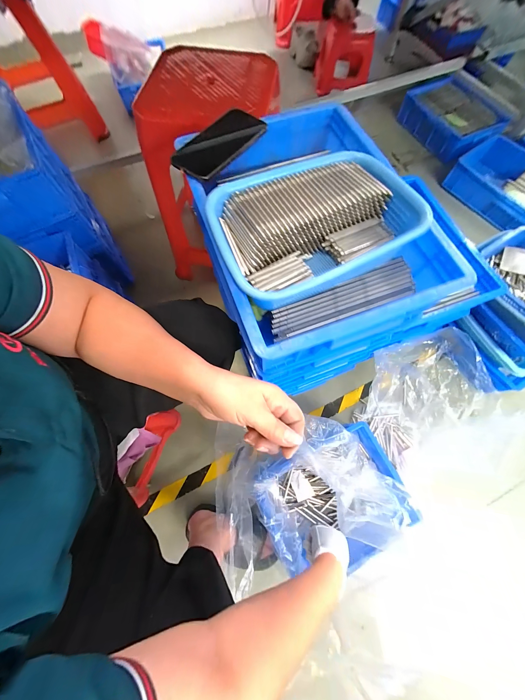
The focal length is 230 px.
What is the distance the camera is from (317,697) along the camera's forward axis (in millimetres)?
372

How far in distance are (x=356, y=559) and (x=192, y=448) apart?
481mm

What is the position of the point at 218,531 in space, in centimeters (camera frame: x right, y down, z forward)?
(-9.9, 41.0, 52.1)

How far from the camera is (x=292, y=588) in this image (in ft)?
1.017

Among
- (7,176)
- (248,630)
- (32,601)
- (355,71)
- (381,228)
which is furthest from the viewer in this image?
(355,71)

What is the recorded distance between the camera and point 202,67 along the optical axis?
0.499 meters

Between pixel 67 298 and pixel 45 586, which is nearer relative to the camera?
pixel 45 586

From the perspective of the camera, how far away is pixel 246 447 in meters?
0.690

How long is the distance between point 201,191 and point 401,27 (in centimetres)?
240.0

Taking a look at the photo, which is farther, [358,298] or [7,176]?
[7,176]

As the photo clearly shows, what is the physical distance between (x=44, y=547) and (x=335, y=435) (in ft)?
1.750

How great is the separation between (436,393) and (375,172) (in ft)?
2.191

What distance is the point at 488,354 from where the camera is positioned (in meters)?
0.678

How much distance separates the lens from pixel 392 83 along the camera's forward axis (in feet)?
3.970

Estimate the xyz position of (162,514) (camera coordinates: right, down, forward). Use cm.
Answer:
(-28.0, 46.2, 65.0)

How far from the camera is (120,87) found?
1.032m

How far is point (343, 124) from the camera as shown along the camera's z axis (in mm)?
412

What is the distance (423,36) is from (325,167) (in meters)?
2.249

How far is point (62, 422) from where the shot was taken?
22.2 centimetres

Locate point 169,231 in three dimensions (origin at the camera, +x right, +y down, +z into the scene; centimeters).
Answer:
(-28.0, -35.7, 69.8)

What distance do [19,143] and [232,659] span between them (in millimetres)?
960

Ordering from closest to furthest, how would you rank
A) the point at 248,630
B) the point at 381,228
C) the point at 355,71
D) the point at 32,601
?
1. the point at 32,601
2. the point at 248,630
3. the point at 381,228
4. the point at 355,71

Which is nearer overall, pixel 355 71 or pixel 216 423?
pixel 216 423
